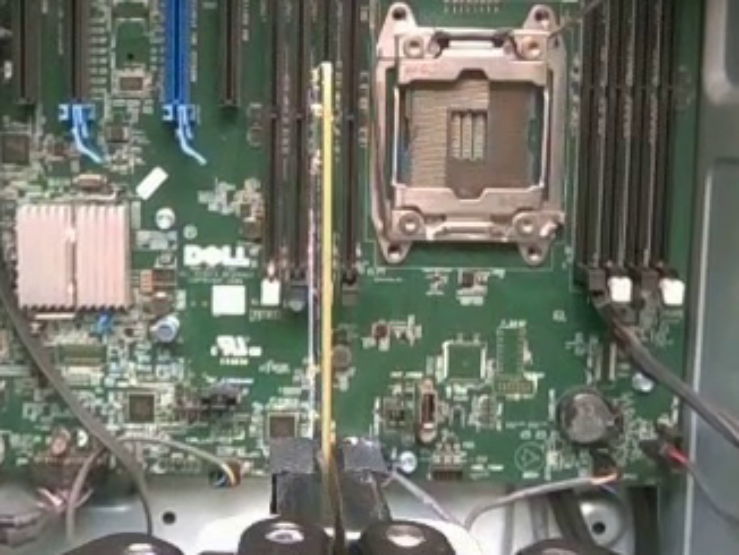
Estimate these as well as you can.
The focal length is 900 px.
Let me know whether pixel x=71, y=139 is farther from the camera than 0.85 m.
Nope
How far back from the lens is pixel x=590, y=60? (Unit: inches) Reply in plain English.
The distance from the camera to pixel x=590, y=60 is 14.2 in.
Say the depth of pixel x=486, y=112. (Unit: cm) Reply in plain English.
The camera is separated from pixel x=486, y=112 by 35.9 cm.
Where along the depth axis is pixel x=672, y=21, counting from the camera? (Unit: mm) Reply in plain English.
Relative to the camera, pixel x=672, y=21 sits at a depth of 362 mm.
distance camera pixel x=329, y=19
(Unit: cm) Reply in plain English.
The estimated depth of pixel x=329, y=19 from the camera is 34.7 cm.
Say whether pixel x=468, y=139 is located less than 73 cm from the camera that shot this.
Yep
